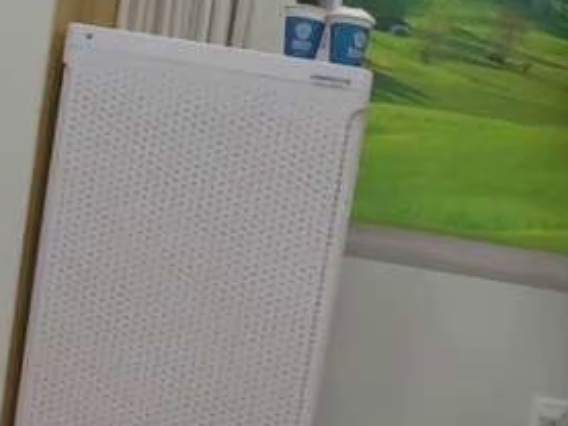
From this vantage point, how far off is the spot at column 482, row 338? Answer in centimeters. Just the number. 192.0
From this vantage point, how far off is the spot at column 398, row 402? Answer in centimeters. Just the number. 194.4
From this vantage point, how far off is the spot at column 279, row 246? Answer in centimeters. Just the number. 146.7
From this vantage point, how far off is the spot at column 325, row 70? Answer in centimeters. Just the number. 145.1
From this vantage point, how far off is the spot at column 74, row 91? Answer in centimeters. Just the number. 149.3
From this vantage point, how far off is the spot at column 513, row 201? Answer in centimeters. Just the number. 190.4
